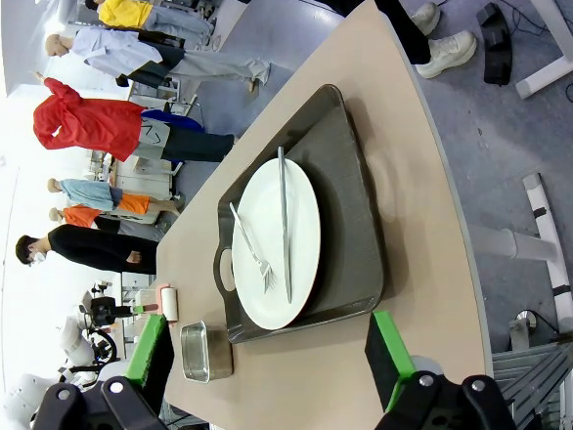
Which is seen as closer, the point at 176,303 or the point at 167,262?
the point at 176,303

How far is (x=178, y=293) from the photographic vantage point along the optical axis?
100.1cm

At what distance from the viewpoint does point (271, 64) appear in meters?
2.451

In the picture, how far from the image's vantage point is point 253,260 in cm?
58.1

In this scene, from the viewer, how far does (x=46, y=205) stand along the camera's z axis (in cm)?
325.0

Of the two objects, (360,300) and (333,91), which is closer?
(360,300)

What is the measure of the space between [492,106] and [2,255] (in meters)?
4.141

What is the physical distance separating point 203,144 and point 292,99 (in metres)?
1.920

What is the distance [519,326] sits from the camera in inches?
32.95

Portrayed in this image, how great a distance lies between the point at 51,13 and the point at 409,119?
15.229ft

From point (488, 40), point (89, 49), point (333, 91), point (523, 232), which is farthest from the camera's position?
point (89, 49)

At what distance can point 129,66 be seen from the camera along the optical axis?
192.9 centimetres

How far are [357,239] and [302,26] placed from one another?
7.097ft

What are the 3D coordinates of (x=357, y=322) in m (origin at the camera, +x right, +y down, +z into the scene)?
(0.082, 0.123, 0.391)

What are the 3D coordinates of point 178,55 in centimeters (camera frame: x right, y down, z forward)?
(-68.6, -103.4, 205.1)

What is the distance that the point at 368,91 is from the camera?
41.7 centimetres

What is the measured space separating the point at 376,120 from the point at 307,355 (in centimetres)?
31.8

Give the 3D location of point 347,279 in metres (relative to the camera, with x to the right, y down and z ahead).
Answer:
(0.072, 0.075, 0.409)

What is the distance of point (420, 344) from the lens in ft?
1.023

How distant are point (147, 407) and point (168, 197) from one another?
14.303 feet

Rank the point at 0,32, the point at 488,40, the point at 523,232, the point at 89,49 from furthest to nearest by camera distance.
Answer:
1. the point at 0,32
2. the point at 89,49
3. the point at 488,40
4. the point at 523,232

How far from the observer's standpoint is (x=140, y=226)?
3899mm

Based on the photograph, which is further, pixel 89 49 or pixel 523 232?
pixel 89 49
